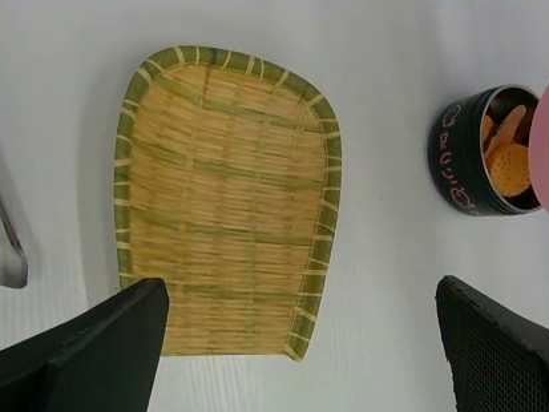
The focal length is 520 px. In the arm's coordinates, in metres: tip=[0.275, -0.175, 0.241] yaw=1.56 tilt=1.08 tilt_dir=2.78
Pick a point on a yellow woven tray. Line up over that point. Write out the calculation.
Yellow woven tray: pixel (226, 192)
Going straight down, the gripper lands at: (117, 285)
Gap right in the picture ≈ 0.072 m
Gap up in the picture ≈ 0.067 m
Picture right, in the arm's axes = (cos(yaw), sin(yaw)) = (cos(1.56), sin(1.56)) = (0.011, 1.000)
Picture up, in the arm's axes = (-sin(yaw), cos(yaw)) = (-1.000, 0.011)
Move = gap right · picture right + gap up · picture up = 0.072 · (0.011, 1.000) + 0.067 · (-1.000, 0.011) = (-0.066, 0.073) m
Goal = tip + move = (0.275, -0.175) + (-0.066, 0.073) = (0.209, -0.102) m
Length of the move = √((-0.066)² + 0.073²) = 0.098 m
Lined up already (within 0.02 m)? 0.098 ≥ 0.02, so no
